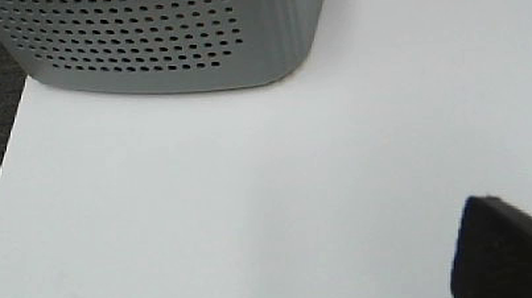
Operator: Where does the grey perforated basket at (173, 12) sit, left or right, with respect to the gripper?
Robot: left
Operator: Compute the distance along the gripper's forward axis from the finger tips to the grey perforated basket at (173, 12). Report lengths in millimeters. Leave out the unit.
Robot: 292
